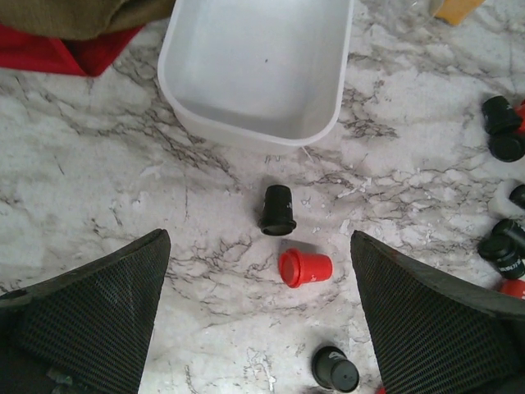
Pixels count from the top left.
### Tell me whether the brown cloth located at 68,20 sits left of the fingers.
Yes

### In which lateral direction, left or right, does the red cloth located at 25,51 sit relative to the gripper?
left

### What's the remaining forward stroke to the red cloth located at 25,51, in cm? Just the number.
20.3

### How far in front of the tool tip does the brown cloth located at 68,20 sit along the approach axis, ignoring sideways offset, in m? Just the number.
0.235

